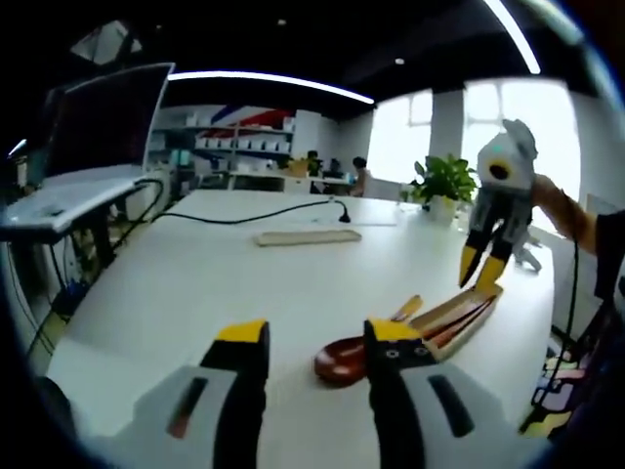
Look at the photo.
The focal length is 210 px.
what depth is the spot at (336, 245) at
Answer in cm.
41.0 cm
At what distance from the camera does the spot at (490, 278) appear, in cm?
15.0 cm
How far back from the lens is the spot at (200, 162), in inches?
161.9 in
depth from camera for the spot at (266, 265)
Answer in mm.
293 mm
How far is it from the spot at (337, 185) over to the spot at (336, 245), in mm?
3347 mm
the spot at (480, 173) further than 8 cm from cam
Yep
